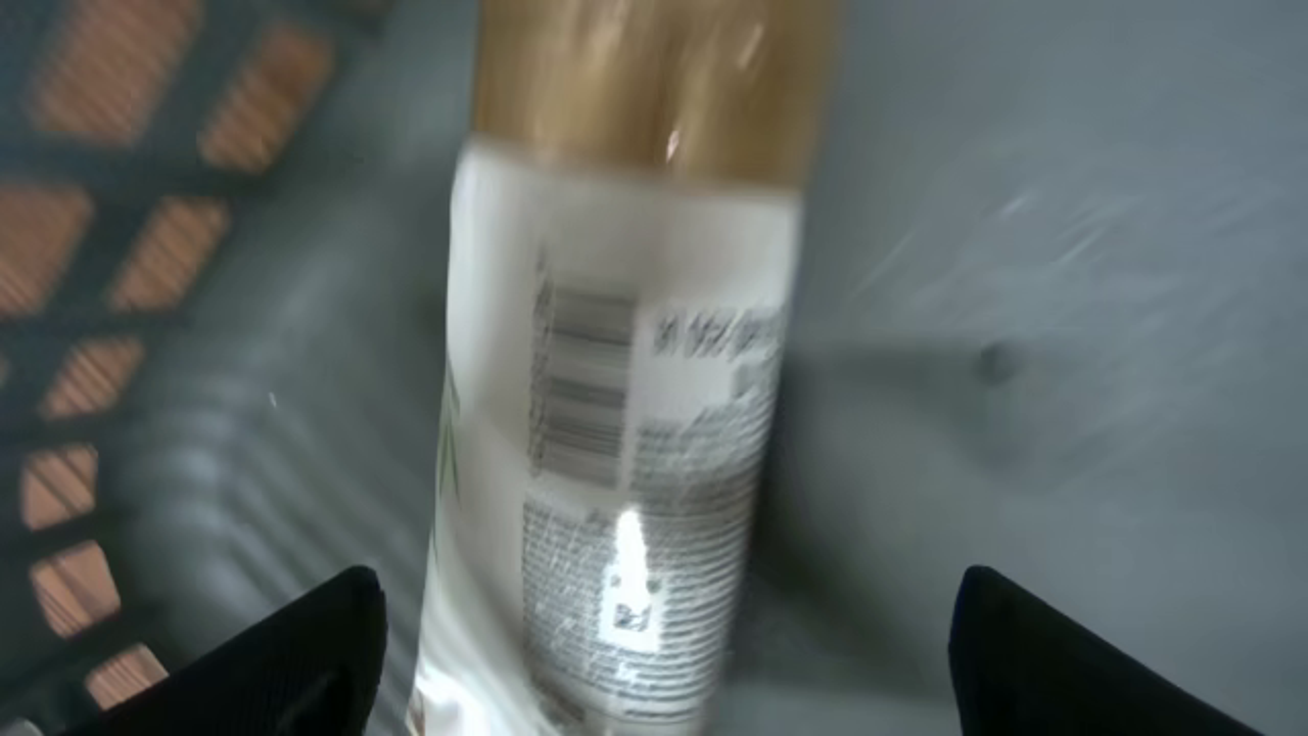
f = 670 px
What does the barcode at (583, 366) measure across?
1.2 cm

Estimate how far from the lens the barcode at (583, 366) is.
8.0 cm

